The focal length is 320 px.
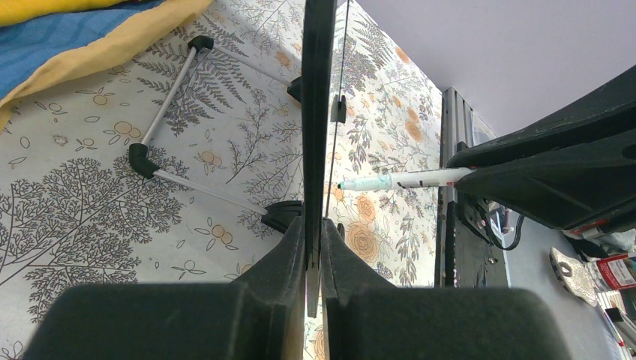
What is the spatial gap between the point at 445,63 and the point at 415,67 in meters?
0.105

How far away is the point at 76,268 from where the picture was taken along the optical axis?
16.8cm

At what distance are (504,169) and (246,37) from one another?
0.297m

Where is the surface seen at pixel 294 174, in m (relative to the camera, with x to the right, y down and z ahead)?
(-0.023, -0.008, 0.301)

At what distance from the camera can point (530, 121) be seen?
748mm

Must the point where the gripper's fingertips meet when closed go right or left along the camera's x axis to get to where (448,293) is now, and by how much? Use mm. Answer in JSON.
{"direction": "right", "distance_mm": 16}

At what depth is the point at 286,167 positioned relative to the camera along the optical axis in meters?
0.298

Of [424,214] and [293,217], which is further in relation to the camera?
[424,214]

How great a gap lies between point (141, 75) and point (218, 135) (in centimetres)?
7.2

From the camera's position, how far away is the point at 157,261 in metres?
0.194

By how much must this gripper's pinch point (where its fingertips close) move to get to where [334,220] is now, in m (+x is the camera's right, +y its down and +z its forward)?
(0.017, 0.017, 0.156)

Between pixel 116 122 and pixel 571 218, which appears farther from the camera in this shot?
pixel 116 122

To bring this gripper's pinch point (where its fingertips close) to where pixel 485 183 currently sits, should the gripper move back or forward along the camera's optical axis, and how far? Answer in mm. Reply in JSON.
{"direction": "forward", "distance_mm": 32}

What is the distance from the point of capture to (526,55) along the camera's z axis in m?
0.660

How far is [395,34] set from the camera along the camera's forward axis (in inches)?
27.28

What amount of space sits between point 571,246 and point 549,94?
14.04 inches

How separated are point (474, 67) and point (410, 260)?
0.544 m

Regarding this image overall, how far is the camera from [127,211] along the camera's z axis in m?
0.196

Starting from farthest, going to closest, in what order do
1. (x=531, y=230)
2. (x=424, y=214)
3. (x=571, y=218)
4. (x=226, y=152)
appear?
(x=531, y=230) → (x=424, y=214) → (x=226, y=152) → (x=571, y=218)

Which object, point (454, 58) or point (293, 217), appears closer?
point (293, 217)

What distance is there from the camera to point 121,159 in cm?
20.9

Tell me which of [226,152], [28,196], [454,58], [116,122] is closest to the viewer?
[28,196]

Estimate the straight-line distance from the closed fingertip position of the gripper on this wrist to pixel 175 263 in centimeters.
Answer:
10.6

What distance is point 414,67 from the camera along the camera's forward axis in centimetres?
65.0

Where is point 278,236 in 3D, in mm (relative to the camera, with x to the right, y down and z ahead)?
(-33, 42, 257)

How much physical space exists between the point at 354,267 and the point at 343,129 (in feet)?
1.024

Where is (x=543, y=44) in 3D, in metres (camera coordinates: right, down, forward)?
(0.448, -0.278, 0.638)
